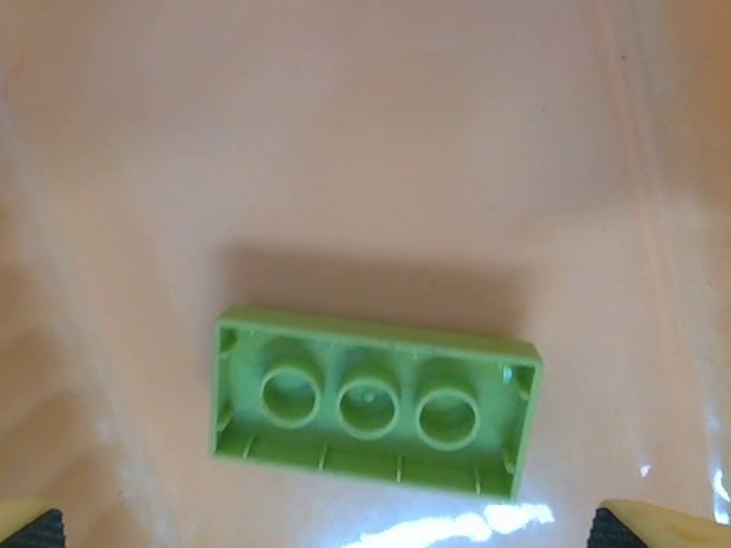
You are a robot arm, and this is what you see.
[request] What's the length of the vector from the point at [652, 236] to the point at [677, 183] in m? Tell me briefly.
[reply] I get 0.011 m.
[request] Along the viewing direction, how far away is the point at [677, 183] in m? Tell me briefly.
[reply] Roughly 0.125 m.
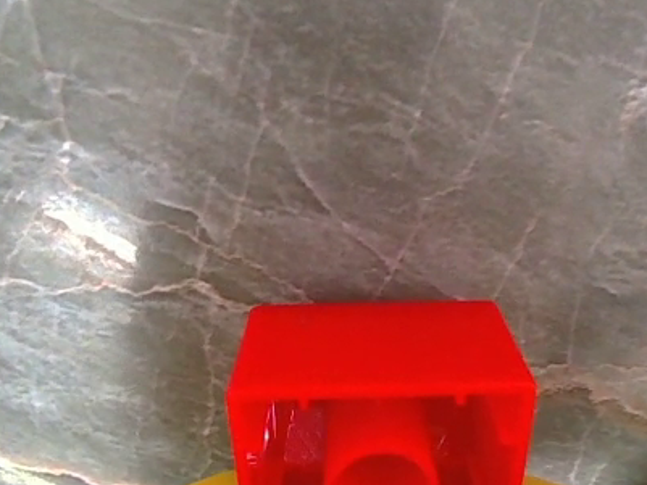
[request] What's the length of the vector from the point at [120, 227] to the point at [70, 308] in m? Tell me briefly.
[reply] I get 0.014 m.
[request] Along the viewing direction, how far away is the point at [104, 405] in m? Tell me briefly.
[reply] Roughly 0.092 m.
